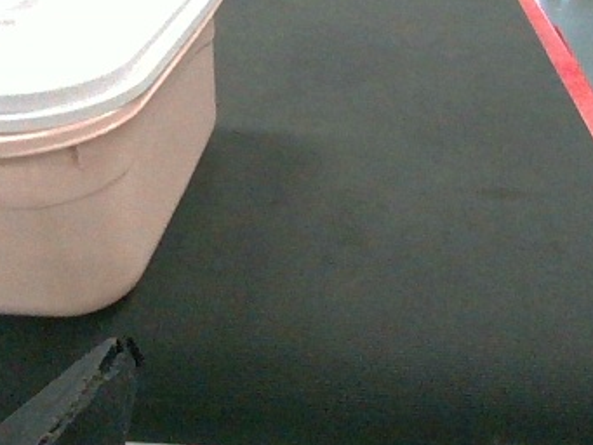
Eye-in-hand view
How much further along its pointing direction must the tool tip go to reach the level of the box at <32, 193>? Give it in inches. 9.1 inches
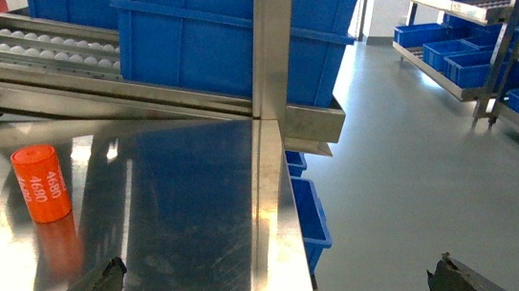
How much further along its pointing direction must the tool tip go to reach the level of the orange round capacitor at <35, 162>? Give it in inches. 11.7 inches
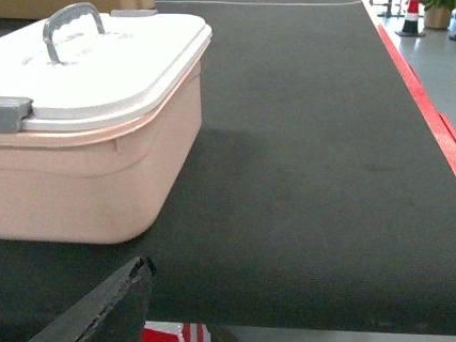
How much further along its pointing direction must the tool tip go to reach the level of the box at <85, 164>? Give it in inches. 9.1 inches
